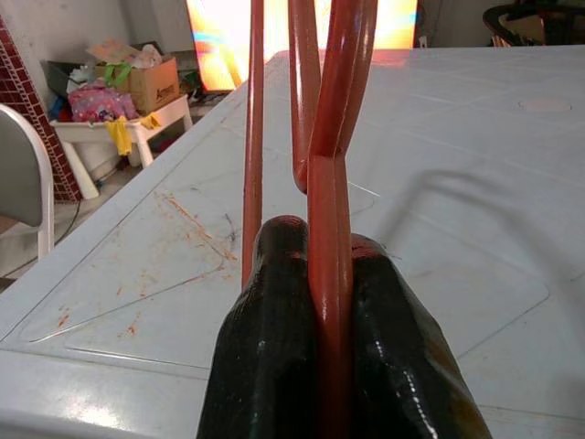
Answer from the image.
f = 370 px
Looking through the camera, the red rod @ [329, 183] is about 2.9 inches away.
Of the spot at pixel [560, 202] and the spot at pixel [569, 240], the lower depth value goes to the spot at pixel [569, 240].
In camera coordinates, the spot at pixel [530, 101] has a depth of 16.6 inches.
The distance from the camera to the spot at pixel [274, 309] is 2.4 inches.
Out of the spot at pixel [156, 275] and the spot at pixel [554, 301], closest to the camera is the spot at pixel [554, 301].
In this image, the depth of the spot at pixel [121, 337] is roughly 6.8 inches.
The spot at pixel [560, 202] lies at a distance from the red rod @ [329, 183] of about 9.3 inches.
